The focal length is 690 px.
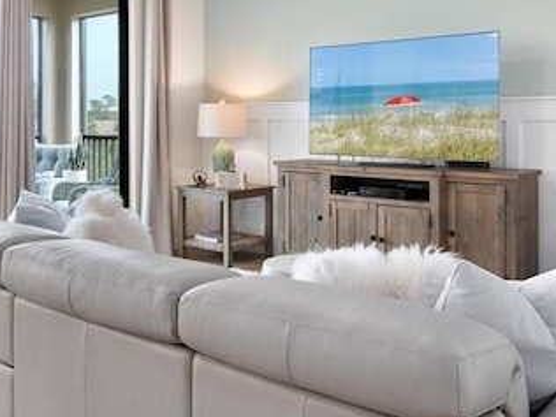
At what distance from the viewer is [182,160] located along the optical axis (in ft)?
19.4

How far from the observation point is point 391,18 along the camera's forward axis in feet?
16.0

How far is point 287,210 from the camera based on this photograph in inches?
200

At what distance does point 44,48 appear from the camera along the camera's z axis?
245 inches

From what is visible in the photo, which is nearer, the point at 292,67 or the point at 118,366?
the point at 118,366

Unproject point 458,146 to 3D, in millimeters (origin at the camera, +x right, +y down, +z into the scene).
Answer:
(1127, -391, 4360)

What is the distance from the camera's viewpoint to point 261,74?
18.6ft

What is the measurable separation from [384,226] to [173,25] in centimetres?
265

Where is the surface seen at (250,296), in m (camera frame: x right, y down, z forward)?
(-0.06, 0.19, 1.48)

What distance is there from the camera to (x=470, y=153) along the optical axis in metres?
4.31

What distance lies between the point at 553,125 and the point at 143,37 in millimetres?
3203

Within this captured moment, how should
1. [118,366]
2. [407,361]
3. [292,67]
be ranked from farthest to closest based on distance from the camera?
[292,67] > [118,366] > [407,361]

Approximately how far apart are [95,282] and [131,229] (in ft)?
2.49

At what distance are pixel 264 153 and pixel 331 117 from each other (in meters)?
0.95

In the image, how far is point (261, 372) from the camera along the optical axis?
1418 mm

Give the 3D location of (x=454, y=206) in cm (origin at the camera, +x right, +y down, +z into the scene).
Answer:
(107, -2, 426)

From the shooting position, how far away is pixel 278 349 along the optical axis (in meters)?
1.36

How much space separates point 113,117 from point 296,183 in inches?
72.4

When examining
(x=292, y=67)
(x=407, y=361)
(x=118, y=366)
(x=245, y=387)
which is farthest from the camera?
(x=292, y=67)

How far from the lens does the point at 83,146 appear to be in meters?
6.10

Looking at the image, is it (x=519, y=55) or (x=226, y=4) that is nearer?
(x=519, y=55)

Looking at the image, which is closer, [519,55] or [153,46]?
[519,55]

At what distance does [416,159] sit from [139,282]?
317 cm
